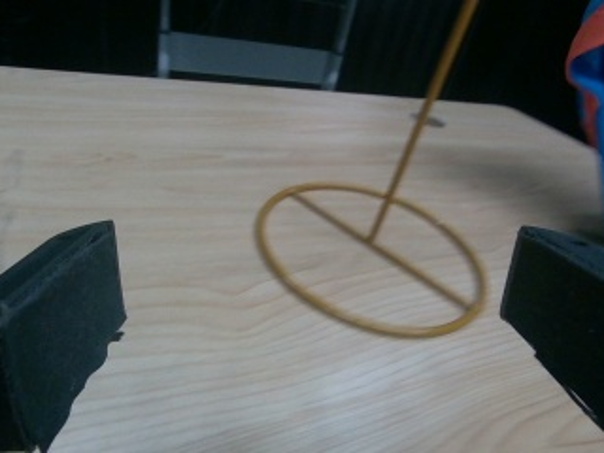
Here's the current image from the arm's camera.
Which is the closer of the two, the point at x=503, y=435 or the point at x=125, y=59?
the point at x=503, y=435
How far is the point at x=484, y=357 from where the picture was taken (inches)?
9.0 in
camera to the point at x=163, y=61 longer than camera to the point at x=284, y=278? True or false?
true
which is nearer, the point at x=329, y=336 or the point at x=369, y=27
the point at x=329, y=336
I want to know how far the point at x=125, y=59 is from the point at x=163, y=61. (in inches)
9.6 in
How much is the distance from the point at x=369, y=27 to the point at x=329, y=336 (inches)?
94.4 in
